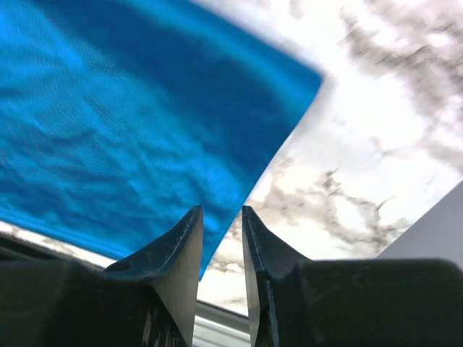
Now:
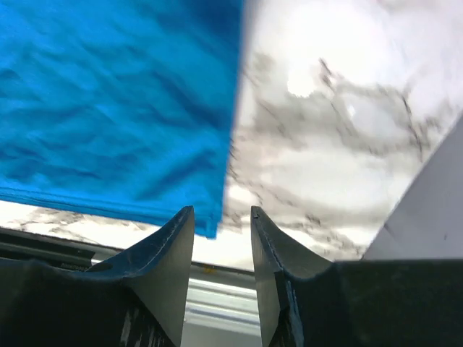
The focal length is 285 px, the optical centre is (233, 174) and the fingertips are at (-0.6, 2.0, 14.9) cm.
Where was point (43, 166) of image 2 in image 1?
[59, 208]
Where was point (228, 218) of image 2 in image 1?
[217, 263]
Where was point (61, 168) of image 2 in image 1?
[76, 213]
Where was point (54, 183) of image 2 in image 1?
[64, 222]
